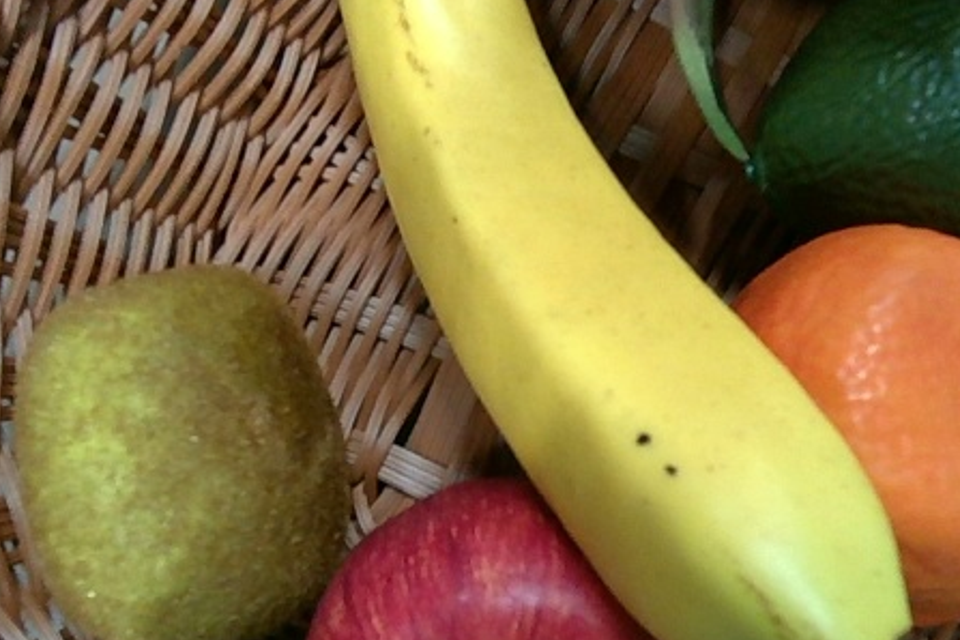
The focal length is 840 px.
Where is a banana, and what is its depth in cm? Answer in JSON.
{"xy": [724, 510], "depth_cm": 9.9}
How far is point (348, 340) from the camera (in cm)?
18.3
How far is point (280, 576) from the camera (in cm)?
14.0
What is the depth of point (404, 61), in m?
0.15
